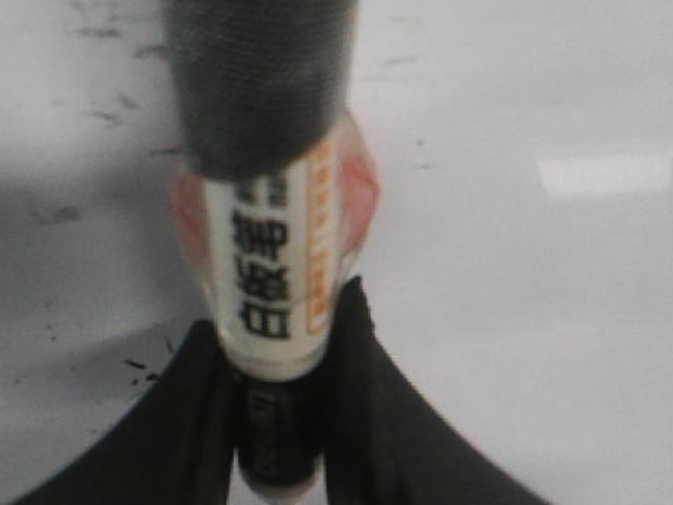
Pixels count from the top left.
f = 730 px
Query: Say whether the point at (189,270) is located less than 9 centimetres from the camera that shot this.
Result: no
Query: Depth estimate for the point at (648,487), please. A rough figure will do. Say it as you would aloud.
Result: eighteen centimetres
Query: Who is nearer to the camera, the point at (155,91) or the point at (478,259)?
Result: the point at (155,91)
